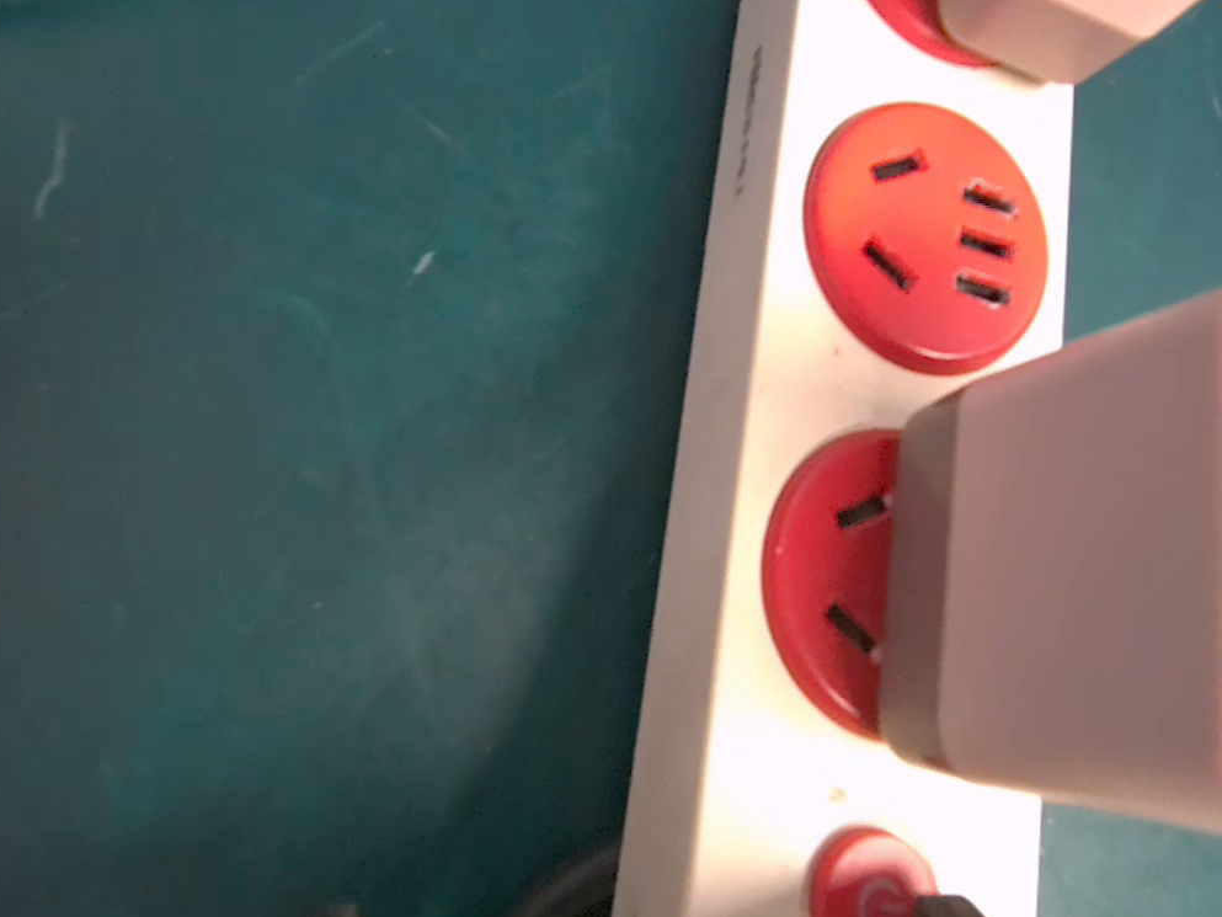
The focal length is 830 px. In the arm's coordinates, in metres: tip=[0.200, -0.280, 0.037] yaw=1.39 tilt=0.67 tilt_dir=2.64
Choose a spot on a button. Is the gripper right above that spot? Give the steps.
Button: at (862, 904)
Going straight down, the gripper lands at: (638, 899)
Offset right in the image ≈ 0.023 m
Offset up in the image ≈ 0.001 m
Image right, in the arm's axes = (cos(yaw), sin(yaw)) = (cos(1.39), sin(1.39)) = (0.180, 0.984)
Image up, in the arm's axes = (-sin(yaw), cos(yaw)) = (-0.984, 0.180)
Move = offset right * image right + offset up * image up = 0.023 * (0.180, 0.984) + 0.001 * (-0.984, 0.180) = (0.003, 0.023) m
New position = tip + move = (0.200, -0.280) + (0.003, 0.023) = (0.203, -0.257) m
Length of the move = sqrt(0.003^2 + 0.023^2) = 0.023 m
Lined up (within 0.02 m)? 0.023 >= 0.02, so no
